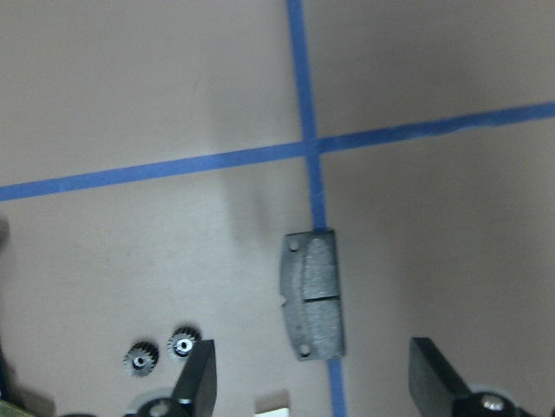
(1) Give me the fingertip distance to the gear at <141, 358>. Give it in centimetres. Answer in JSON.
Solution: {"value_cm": 16.3}
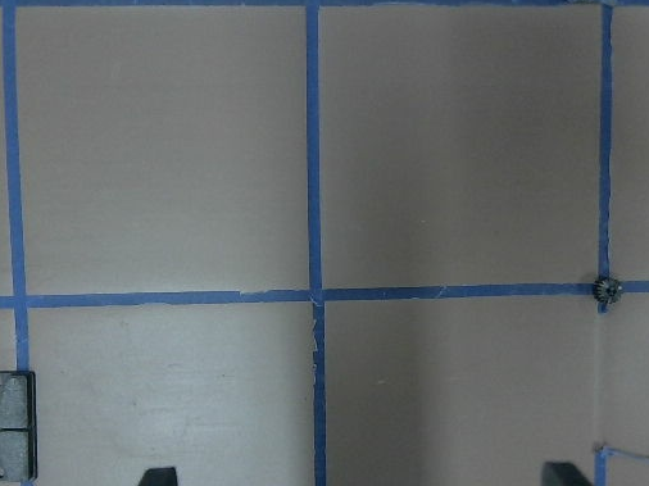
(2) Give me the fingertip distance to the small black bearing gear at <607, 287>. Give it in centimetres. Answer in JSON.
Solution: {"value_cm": 41.3}
